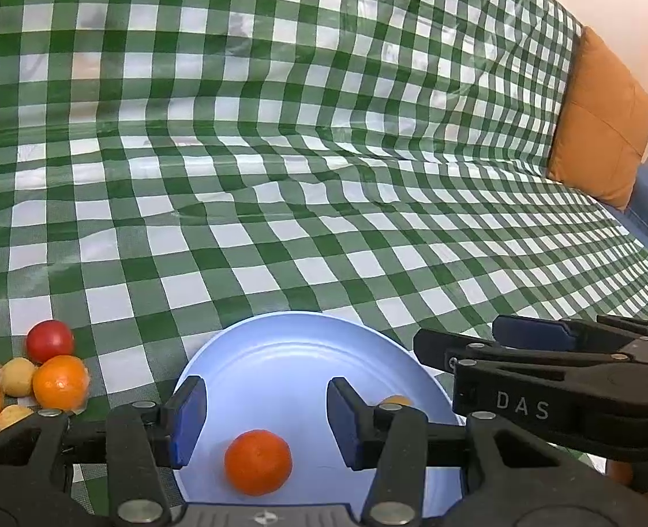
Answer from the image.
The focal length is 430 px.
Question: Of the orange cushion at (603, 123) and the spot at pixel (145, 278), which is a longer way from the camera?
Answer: orange cushion at (603, 123)

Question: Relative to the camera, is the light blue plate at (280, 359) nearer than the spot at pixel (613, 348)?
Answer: no

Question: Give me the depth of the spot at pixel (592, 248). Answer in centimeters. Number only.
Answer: 75.1

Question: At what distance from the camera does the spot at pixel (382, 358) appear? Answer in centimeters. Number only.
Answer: 32.4

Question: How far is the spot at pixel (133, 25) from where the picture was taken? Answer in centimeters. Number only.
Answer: 39.7

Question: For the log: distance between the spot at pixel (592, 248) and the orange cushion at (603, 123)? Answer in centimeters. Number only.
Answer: 46.0

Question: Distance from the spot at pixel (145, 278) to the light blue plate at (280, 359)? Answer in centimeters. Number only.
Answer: 12.5

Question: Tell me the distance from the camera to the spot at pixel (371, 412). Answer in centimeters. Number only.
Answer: 10.9

